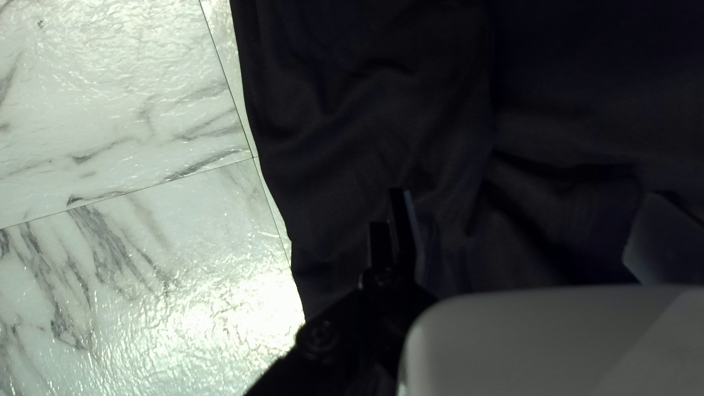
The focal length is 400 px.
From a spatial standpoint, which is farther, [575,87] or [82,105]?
[82,105]

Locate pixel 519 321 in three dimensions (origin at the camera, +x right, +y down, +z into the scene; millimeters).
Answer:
(30, 20, 71)

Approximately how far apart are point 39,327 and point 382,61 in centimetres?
30.8

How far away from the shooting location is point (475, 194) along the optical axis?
22.8 centimetres

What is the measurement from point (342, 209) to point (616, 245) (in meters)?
0.171

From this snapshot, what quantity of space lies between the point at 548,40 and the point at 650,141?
8.4cm

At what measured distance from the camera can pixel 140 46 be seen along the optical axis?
235 mm

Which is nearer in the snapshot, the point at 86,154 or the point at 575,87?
the point at 575,87

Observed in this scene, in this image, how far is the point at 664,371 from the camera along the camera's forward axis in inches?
2.43

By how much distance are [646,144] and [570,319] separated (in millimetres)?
210

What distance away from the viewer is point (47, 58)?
240 mm

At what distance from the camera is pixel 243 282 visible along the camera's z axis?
27.1 cm

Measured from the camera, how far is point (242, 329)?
280 mm

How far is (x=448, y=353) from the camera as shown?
67mm

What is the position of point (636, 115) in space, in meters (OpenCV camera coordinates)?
(0.160, -0.052, 0.224)

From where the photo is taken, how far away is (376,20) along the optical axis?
0.706 feet

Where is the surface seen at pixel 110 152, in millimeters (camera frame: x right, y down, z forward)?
(-155, -35, 253)

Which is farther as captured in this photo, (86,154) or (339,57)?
(86,154)

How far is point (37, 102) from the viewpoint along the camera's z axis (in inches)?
9.75

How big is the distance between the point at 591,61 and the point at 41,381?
43.7 cm

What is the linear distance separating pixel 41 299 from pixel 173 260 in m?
0.107
